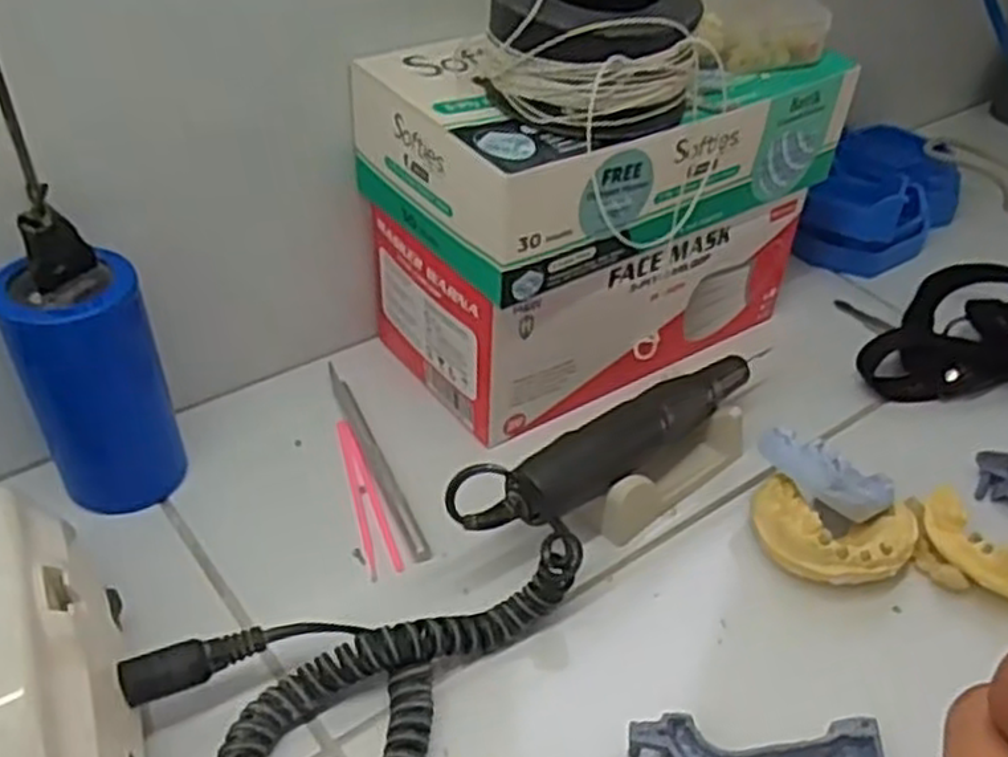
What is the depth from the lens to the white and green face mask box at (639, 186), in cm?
42.6
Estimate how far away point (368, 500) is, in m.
0.414
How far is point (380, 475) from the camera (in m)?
0.428
